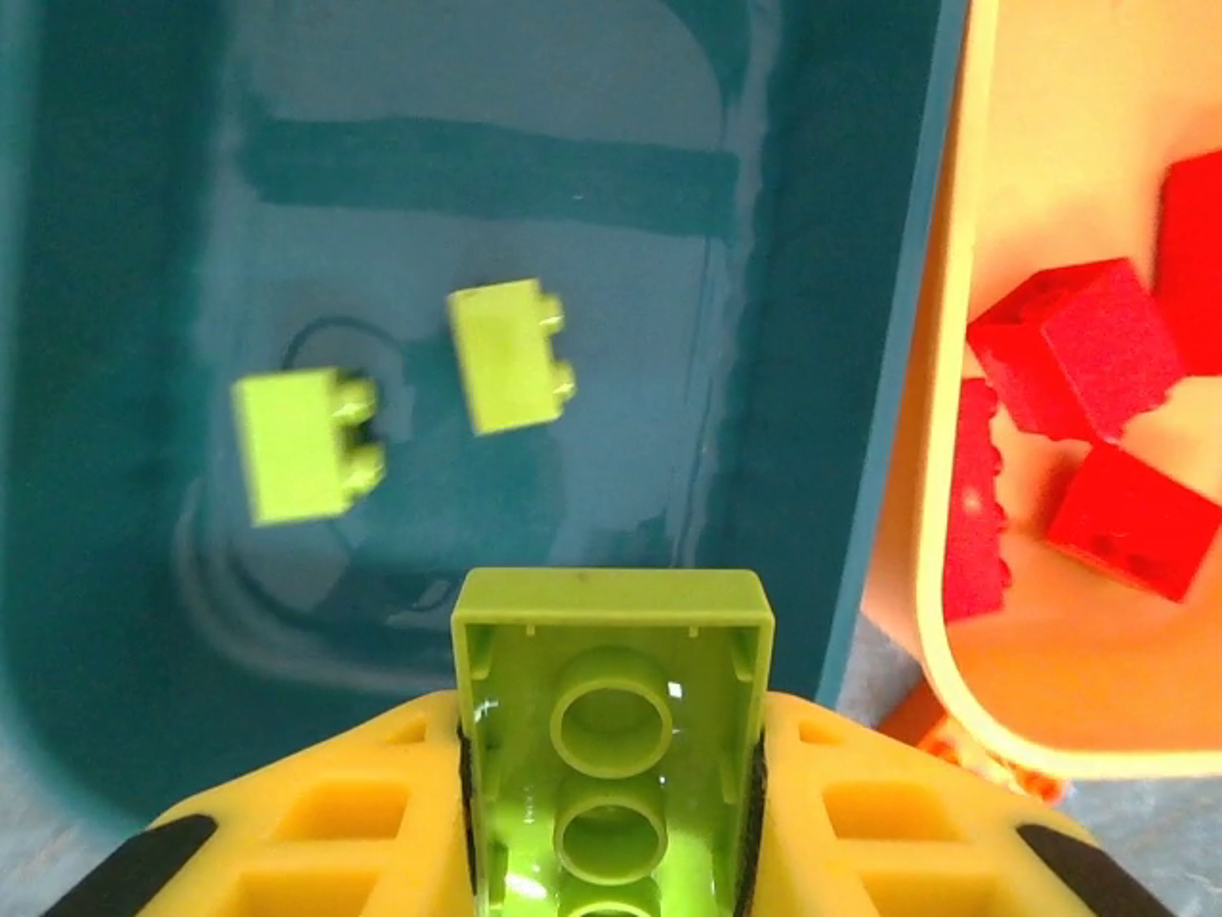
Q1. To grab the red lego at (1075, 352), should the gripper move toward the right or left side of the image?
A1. right

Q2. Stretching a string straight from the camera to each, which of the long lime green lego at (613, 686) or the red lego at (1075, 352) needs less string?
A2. the long lime green lego

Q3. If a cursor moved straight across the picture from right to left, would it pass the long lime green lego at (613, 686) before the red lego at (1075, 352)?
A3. no

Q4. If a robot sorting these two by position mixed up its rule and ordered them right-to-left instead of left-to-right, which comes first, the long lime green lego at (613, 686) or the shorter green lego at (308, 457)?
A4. the long lime green lego

